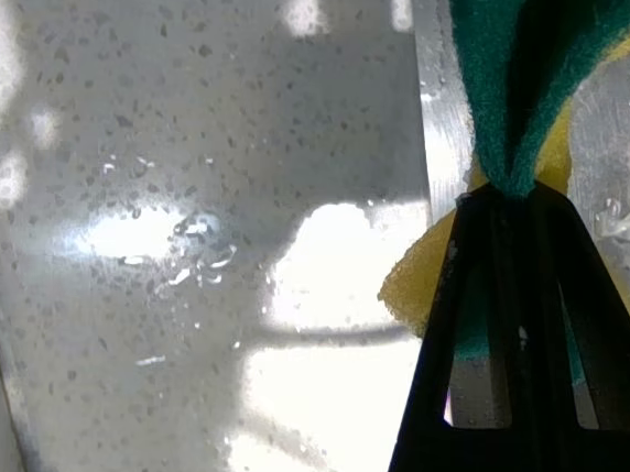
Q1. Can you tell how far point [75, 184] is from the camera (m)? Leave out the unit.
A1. 0.255

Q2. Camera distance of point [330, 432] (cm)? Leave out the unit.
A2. 27.8

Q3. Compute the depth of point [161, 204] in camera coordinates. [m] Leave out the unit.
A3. 0.258

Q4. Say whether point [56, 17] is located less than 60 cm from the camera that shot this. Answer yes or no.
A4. yes

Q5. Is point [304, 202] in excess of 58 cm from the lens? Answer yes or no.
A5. no

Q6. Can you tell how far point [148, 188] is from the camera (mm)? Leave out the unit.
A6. 257

